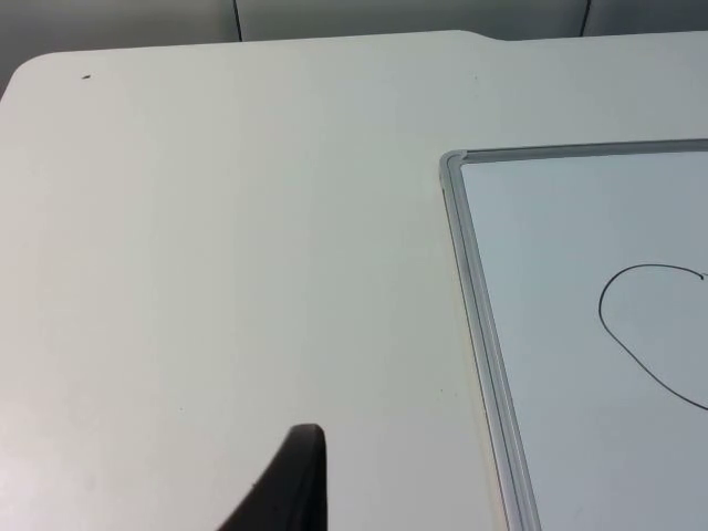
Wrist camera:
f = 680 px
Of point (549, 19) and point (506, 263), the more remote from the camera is point (549, 19).
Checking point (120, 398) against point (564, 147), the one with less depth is point (120, 398).
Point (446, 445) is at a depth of 417 millimetres.
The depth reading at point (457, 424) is 426 millimetres.
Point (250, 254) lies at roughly 528 millimetres from the camera.
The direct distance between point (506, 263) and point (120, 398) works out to 288 millimetres.
